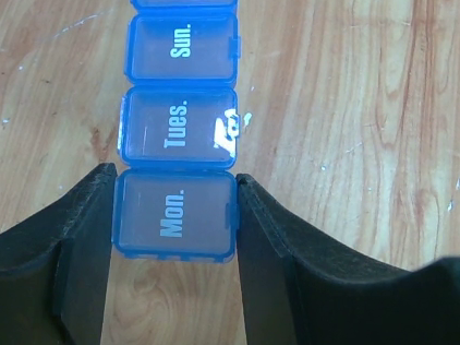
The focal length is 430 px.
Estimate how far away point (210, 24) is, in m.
0.147
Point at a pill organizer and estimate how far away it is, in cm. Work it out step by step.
Position in the image: (170, 215)
Edges: (174, 258), (175, 172)
Size in the image = √((175 - 174)² + (258 - 172)²) = 86 px
Real size ≈ 2.6 cm
Distance from the camera = focal length × real size / size in the image = 430 × 2.6 / 86 = 13.0 cm
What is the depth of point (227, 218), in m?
0.130
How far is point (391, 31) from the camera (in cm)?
20.5
